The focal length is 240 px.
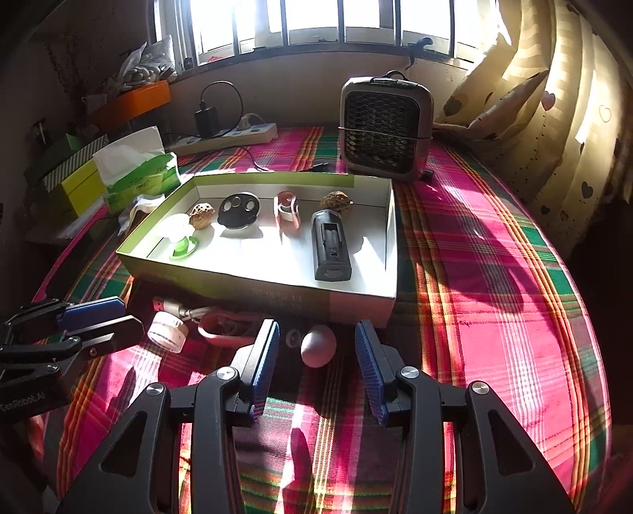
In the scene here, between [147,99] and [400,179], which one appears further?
[147,99]

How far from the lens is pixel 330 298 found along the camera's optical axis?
0.455ft

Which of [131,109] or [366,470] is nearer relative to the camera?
[366,470]

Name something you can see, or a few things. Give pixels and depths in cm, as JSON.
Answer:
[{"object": "black case", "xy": [331, 245], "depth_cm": 18.1}, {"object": "pink egg", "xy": [319, 344], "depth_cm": 12.9}, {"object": "small grey heater", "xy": [382, 127], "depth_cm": 24.7}, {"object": "shallow cardboard box", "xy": [356, 303], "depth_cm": 13.7}]

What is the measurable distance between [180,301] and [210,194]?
0.539 ft

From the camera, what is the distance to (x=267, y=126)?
449 mm

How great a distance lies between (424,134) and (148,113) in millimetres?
695

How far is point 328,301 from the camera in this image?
14.1cm

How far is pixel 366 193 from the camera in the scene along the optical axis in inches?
9.47

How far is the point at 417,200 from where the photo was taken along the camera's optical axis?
262 millimetres

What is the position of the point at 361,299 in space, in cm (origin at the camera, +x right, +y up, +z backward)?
(2.6, -1.9, -13.4)

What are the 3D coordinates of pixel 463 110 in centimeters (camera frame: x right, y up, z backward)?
(32.8, 34.1, -38.0)

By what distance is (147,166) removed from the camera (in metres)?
0.31

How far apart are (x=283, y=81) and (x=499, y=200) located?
1.800 feet

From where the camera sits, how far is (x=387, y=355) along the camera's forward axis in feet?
0.29

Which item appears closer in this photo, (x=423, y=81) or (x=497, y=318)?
(x=497, y=318)

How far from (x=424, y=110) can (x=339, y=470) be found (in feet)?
1.06

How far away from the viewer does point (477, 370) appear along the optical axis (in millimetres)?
125
